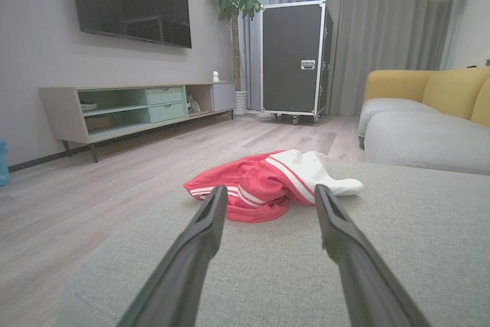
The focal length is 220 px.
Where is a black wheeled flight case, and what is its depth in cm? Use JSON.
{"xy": [293, 59], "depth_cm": 254.2}
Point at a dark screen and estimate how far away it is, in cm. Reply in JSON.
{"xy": [133, 18], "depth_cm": 184.9}
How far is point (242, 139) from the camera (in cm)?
215.5
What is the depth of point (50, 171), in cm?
140.0
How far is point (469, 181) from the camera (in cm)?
39.5
